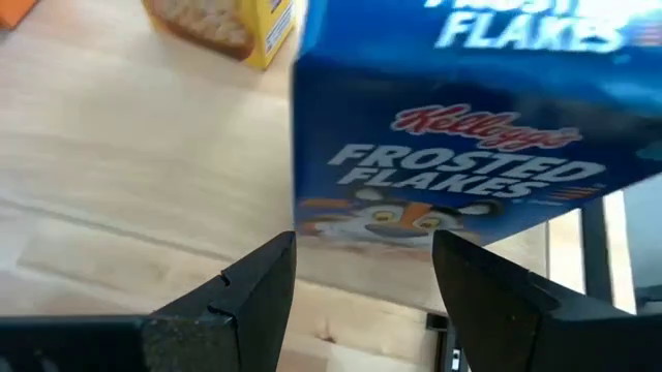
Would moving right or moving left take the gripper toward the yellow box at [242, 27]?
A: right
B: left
B

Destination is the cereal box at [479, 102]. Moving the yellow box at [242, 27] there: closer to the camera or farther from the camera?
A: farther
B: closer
B

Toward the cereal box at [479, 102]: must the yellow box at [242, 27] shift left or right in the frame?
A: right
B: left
A

